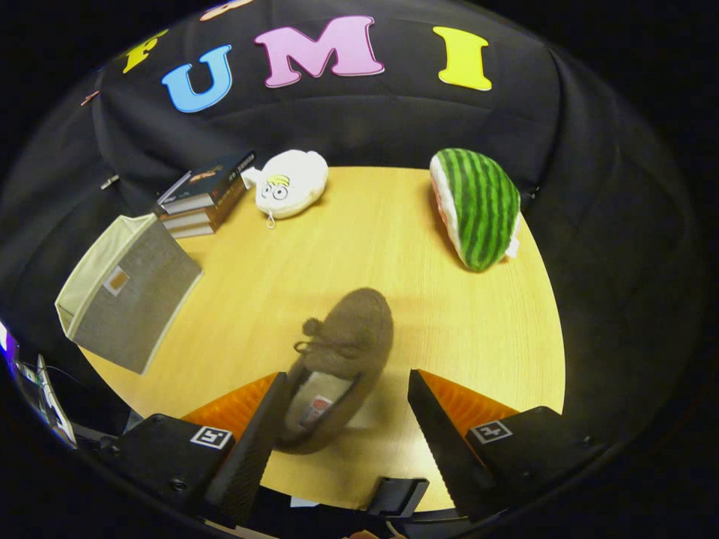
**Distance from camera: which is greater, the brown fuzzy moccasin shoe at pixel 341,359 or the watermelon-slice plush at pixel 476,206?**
The watermelon-slice plush.

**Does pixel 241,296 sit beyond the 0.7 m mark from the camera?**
No.

